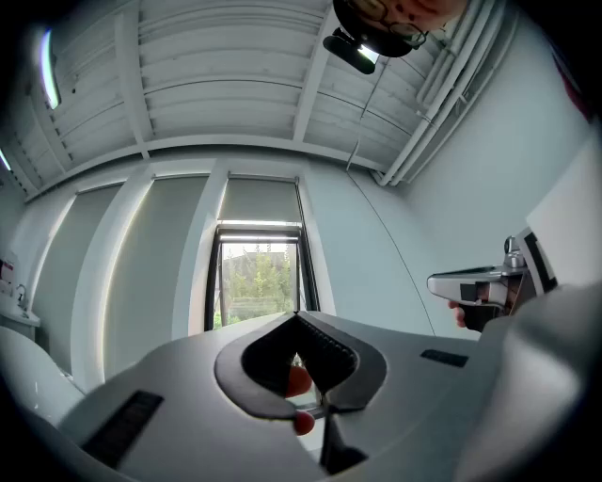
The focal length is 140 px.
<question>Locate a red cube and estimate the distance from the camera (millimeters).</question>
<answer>not found</answer>
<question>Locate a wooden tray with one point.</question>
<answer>wooden tray not found</answer>
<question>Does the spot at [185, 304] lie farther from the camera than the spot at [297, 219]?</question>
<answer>no</answer>
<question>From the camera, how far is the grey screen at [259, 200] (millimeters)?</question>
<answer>1265 mm</answer>
